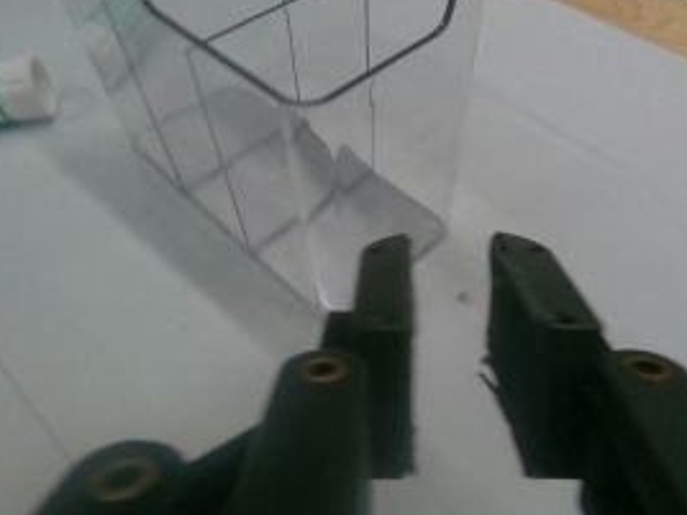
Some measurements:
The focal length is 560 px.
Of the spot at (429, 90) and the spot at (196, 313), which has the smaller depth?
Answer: The spot at (429, 90).
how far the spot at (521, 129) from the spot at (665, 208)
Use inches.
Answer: 2.6 in.
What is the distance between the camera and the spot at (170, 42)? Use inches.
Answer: 5.3 in.
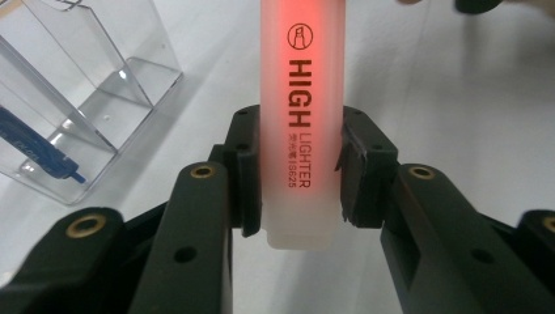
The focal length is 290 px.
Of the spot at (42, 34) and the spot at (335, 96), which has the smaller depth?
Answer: The spot at (335, 96).
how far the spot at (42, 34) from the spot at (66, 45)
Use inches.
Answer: 0.4 in.
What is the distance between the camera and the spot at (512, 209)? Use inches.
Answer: 6.3 in.
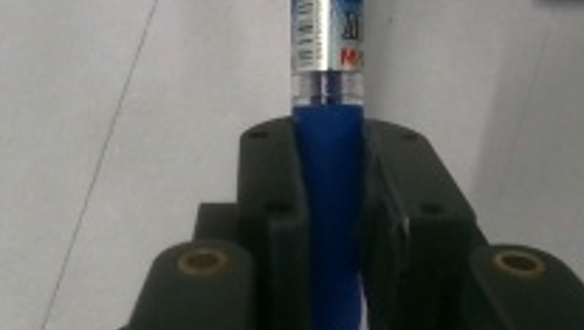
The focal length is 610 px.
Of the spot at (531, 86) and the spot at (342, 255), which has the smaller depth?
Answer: The spot at (342, 255).
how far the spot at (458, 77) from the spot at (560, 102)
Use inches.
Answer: 1.0 in.
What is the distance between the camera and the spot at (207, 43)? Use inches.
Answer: 5.9 in.
